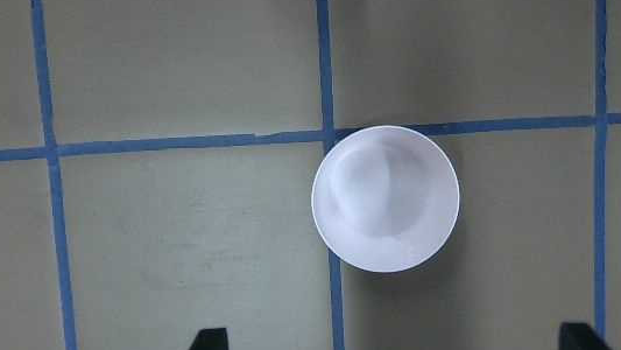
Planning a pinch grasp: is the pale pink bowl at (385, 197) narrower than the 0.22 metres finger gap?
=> Yes
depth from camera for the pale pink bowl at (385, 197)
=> I'd estimate 48.3 centimetres.
